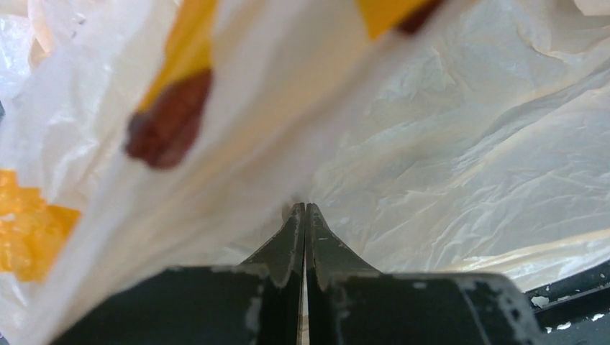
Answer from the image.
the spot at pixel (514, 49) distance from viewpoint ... 17.2 cm
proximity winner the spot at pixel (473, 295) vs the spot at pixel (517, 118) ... the spot at pixel (473, 295)
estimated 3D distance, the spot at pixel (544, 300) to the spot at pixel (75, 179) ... 29.3 cm
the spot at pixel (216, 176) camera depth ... 18.0 cm
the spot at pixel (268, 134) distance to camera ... 17.9 cm
